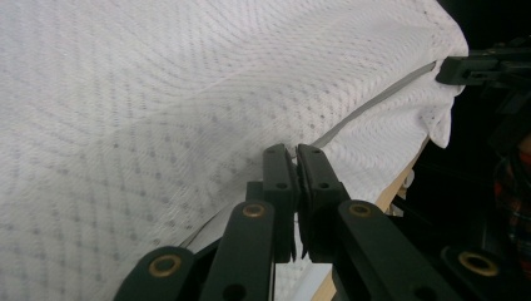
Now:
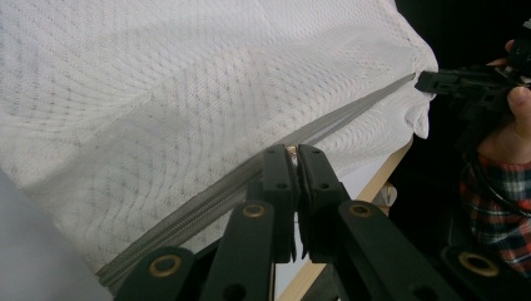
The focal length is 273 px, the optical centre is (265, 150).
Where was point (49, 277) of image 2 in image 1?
out of view
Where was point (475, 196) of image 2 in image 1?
[514, 199]
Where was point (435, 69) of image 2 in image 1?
[464, 53]
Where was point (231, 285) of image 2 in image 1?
on the gripper
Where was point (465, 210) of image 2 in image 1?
[500, 214]
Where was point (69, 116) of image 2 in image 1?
out of view
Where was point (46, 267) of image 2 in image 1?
out of view
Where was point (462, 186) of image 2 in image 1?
[497, 186]
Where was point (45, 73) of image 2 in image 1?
out of view
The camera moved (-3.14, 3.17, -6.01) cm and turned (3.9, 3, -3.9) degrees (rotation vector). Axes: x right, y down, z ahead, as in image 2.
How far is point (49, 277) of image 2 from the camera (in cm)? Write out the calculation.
In image 1: out of view, so can't triangulate
Depth by eye ~ 13.0 cm
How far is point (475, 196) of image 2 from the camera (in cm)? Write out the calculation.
In image 1: (514, 199)
Lens distortion: small
With the camera's turn undone = (514, 199) rotated by (-3.9, -3, 3.9) degrees = (488, 232)
Parallax in y = 232 - 196 = 36 px
Pixels from centre = 232 - 150 = 82 px
Depth = (focal length * move down - pixels from centre * move ahead) / parallax = (273 * 3.17 - 82 * (-6.01)) / 36 = (865.41 - (-492.82)) / 36 = 1358.23 / 36 = 37.7 cm
